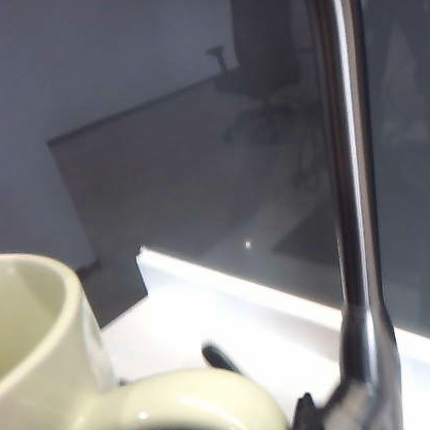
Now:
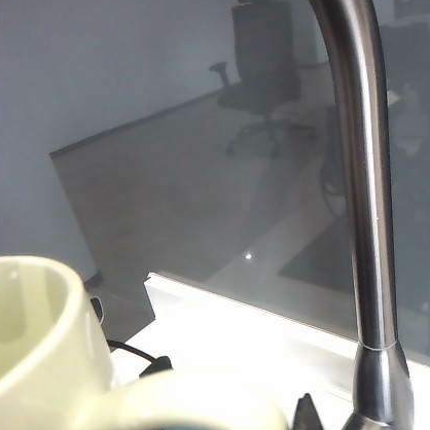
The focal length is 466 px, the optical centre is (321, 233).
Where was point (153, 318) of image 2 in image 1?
[145, 293]
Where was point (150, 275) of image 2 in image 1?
[142, 249]
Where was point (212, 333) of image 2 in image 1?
[203, 307]
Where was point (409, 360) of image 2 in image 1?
[396, 328]
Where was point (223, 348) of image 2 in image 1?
[215, 321]
